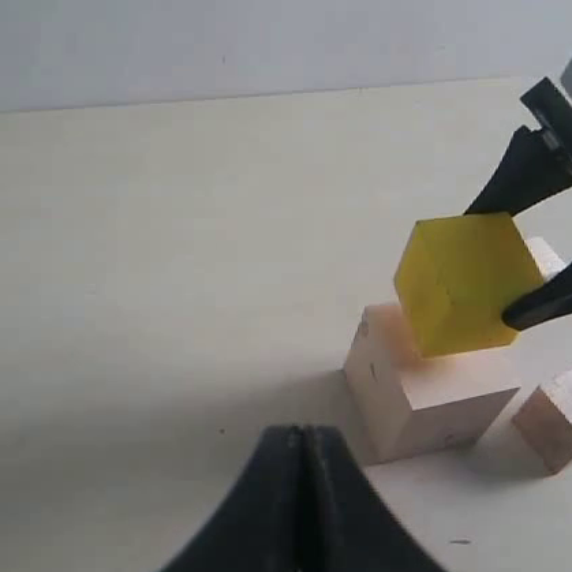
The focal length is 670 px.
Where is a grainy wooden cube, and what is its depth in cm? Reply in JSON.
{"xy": [422, 406], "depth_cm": 40.5}
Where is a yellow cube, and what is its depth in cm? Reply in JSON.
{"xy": [464, 266], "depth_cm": 36.9}
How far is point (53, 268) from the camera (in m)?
0.525
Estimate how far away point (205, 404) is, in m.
0.471
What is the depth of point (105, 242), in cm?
54.9
